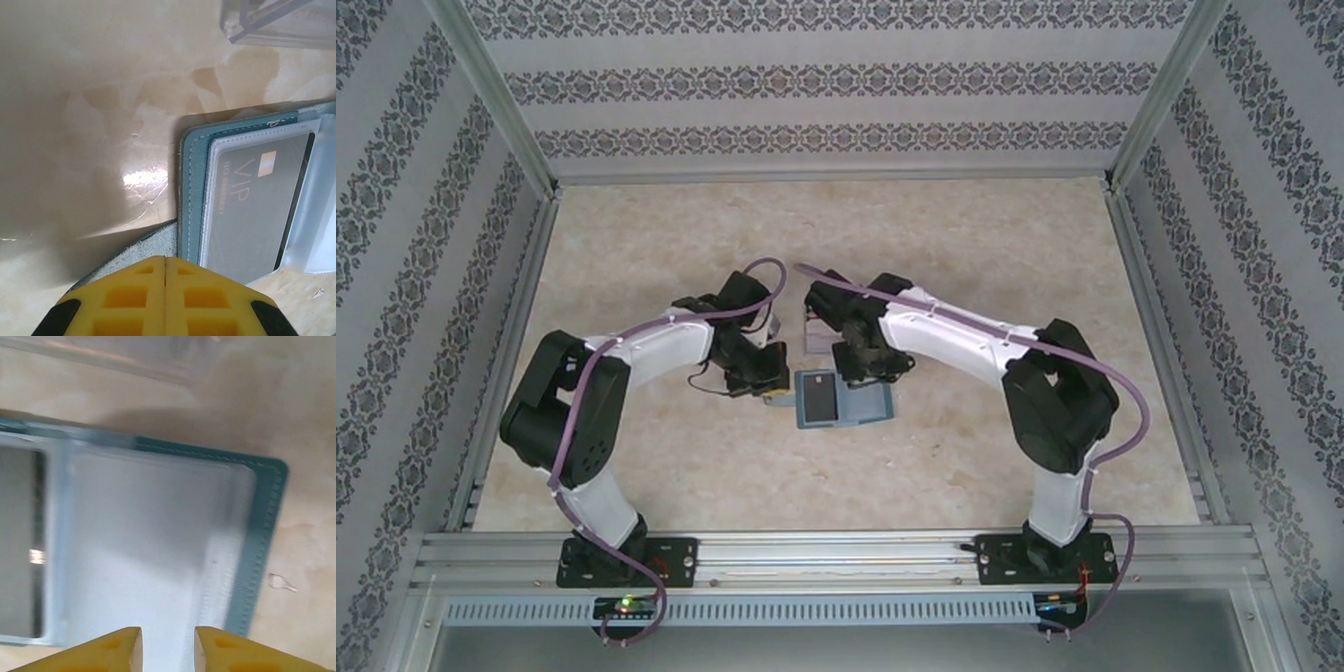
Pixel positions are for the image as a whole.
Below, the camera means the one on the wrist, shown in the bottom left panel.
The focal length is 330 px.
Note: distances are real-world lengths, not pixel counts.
The direct distance between pixel [217, 549] and pixel [327, 641] works out to 78 mm.
From the viewpoint of this photo, pixel [290, 648] is 165 mm away.
Pixel [217, 549] is at a depth of 148 mm.
Seen from the camera, pixel [220, 591] lies at a depth of 154 mm.
Looking at pixel [295, 586] and pixel [32, 666], the camera sits closer to pixel [32, 666].
Pixel [327, 641] appears at a camera distance of 165 mm.
Pixel [152, 582] appears at a camera distance of 138 mm.
